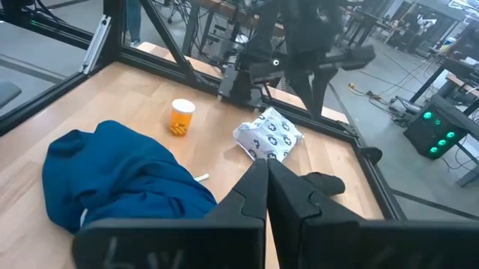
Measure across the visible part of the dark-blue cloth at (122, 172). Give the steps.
True size ≈ 18.4 cm
Edge pixels: (41, 183), (181, 165)
Size in the image = √((181 - 41)² + (183 - 165)²) = 141 px
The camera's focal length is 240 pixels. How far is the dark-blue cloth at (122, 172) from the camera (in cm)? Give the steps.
Distance from the camera = focal length × true size / size in the image = 240 × 18.4 / 141 = 31.3 cm
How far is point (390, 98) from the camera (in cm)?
419.2
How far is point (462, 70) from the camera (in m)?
3.223
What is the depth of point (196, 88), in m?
0.666
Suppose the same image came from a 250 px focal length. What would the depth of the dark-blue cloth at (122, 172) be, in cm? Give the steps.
Distance from the camera = focal length × true size / size in the image = 250 × 18.4 / 141 = 32.6 cm
